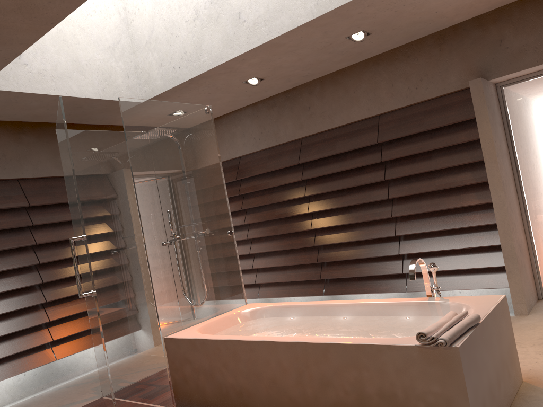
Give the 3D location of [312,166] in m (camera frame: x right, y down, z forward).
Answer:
(0.46, -0.42, 5.29)

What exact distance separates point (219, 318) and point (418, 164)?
2387 mm

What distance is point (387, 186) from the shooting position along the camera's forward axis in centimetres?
475

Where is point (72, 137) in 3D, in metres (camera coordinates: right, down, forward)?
(-1.66, -0.55, 3.93)

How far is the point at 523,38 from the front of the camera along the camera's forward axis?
12.8ft

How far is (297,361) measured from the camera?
253 centimetres

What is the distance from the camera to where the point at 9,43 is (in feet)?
9.29

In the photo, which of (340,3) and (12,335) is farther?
(12,335)

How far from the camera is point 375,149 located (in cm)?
481

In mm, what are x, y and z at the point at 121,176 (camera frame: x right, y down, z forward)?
(-1347, -241, 4229)

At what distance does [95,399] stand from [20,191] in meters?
2.16

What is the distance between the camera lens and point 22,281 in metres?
4.42

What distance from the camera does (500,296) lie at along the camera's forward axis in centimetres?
267

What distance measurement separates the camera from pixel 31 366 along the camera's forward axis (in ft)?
14.3

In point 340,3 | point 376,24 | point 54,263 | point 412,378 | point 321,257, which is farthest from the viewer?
point 321,257

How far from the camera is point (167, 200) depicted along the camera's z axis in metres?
3.47

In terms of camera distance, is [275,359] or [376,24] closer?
[275,359]

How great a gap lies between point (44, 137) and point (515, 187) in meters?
4.62

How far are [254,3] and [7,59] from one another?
1783mm

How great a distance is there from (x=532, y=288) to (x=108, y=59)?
4339 mm

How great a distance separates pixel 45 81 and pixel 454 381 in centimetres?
366

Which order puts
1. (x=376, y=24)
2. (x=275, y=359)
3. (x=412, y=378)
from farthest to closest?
(x=376, y=24), (x=275, y=359), (x=412, y=378)

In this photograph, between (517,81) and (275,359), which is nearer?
(275,359)
